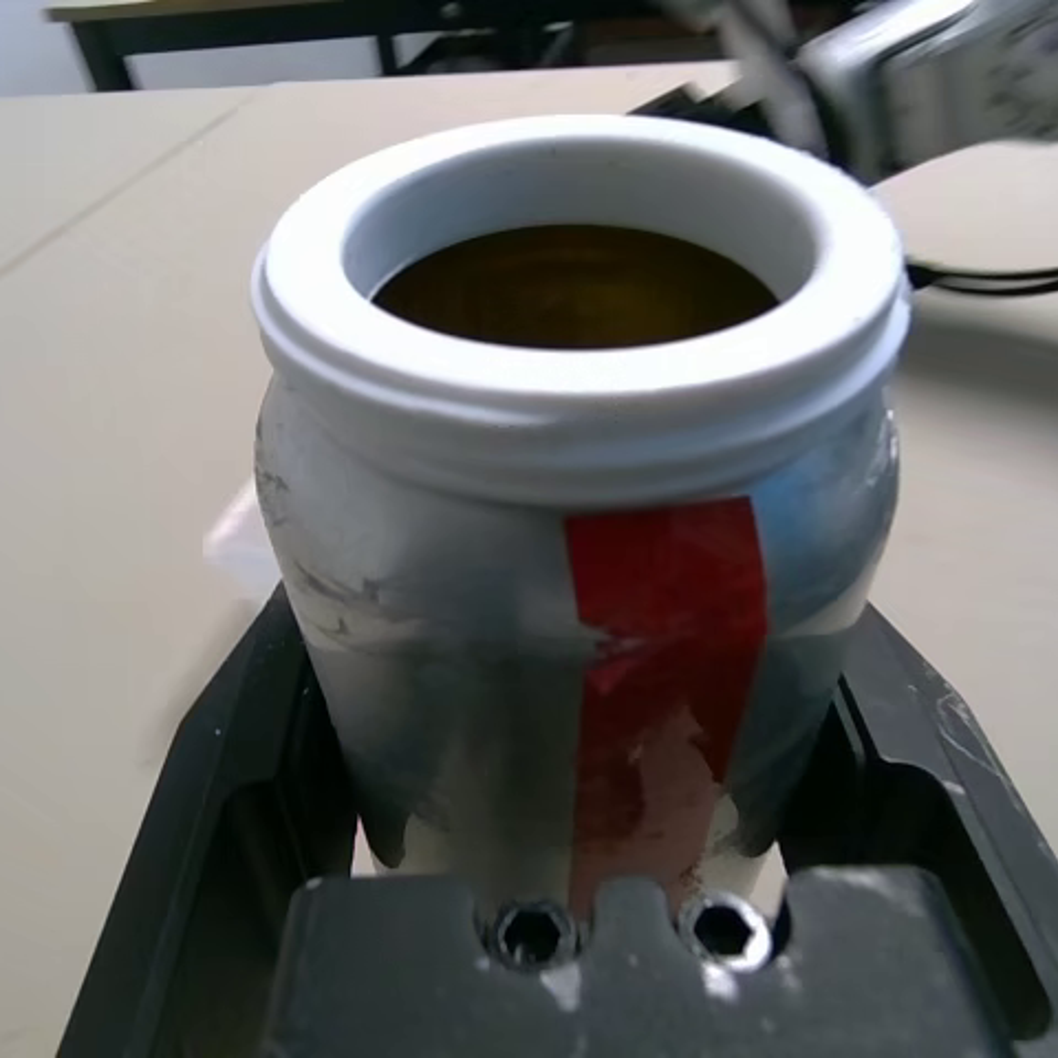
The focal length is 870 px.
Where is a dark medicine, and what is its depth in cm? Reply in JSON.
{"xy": [560, 285], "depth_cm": 9.5}
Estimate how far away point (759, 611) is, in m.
0.067
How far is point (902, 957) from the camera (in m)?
0.060
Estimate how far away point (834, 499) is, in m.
0.068
